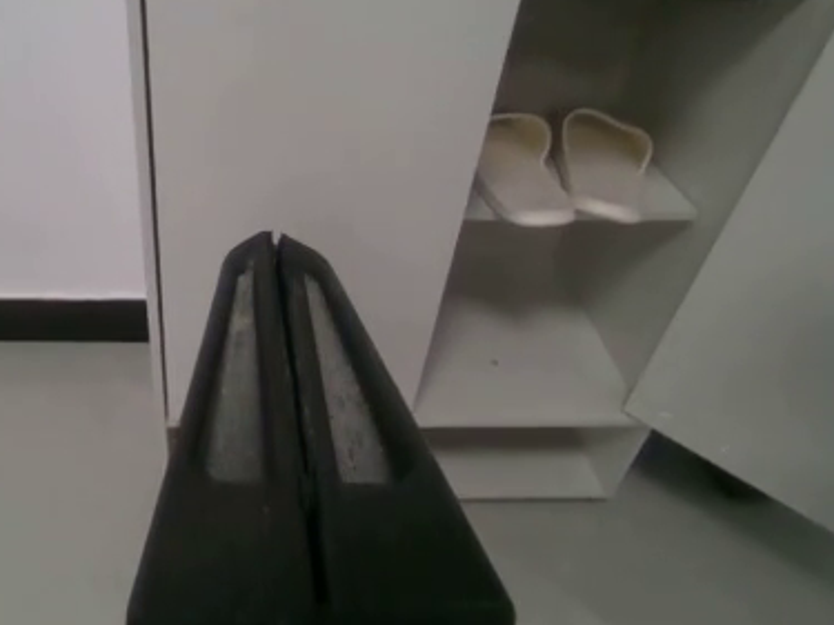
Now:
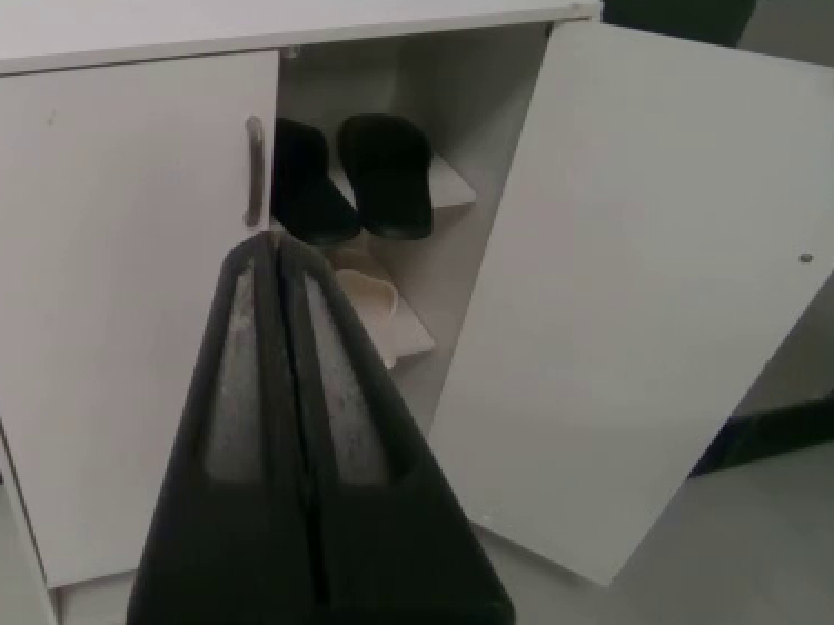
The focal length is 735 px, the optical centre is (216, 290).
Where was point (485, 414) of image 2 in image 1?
[770, 300]
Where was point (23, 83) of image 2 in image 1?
out of view
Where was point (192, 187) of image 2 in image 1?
out of view
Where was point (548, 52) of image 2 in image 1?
out of view
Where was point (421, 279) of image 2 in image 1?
[697, 123]
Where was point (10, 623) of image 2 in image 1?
[121, 479]
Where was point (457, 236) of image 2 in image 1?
[775, 42]
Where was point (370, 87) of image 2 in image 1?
out of view
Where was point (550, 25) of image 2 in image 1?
out of view
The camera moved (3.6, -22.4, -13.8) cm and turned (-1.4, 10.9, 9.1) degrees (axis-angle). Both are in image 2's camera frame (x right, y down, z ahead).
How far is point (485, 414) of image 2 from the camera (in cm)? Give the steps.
Match in image 1: (770, 300)
Lens distortion: small
With the camera's turn undone = (770, 300) rotated by (1.4, -10.9, -9.1) degrees = (571, 214)
Parallax in y = 214 - 414 = -200 px
Pixels from centre = 214 - 290 = -76 px
Depth = (focal length × move down - pixels from centre × move ahead) / parallax = (735 × (-22.4) - (-76) × (-13.8)) / (-200) = (-16464 - 1048.8) / (-200) = -17512.8 / (-200) = 87.6 cm
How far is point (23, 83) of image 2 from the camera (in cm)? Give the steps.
Match in image 1: out of view, so can't triangulate
Depth by eye ≈ 48.8 cm
